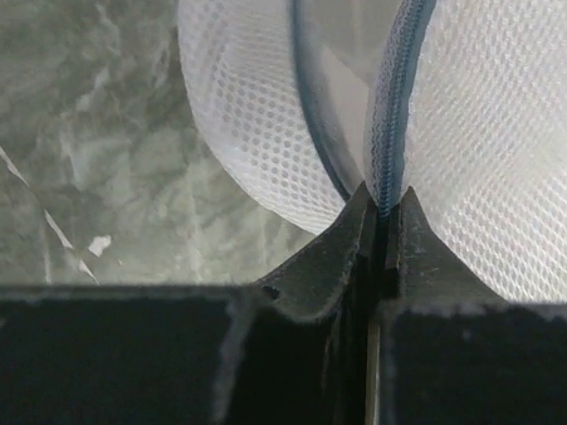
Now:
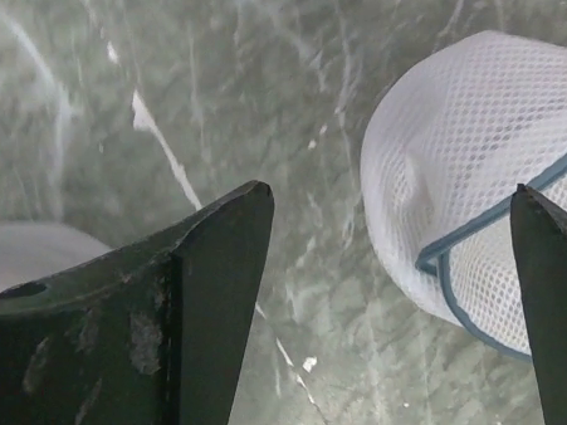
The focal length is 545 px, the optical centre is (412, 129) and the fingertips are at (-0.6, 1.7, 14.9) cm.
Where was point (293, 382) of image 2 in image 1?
[74, 271]
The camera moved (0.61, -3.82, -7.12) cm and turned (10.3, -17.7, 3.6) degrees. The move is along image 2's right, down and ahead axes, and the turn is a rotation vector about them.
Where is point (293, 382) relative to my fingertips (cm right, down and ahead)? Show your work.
Same point in image 1: (74, 271)
Lens distortion: small, but the parallax is too slight for a reliable depth
Depth ≈ 29.8 cm
Right of the camera ≈ -6.5 cm
Down from the camera ≈ 14.0 cm
From the fingertips = (right, down, depth) - fingertips = (-6.5, 14.0, 29.8) - (-0.6, 1.7, 14.9) = (-5.9, 12.3, 14.9) cm
If I closed now, would that point be between the fingertips? no
